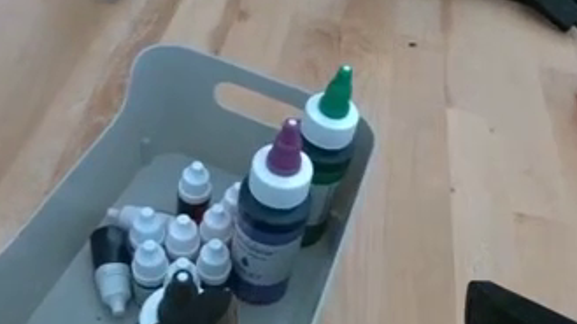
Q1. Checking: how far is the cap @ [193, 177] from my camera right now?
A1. About 0.305 m.

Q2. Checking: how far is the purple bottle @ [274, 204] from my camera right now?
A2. About 0.253 m.

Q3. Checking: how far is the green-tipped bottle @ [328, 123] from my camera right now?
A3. About 0.268 m.

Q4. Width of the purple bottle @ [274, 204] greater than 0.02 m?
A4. Yes

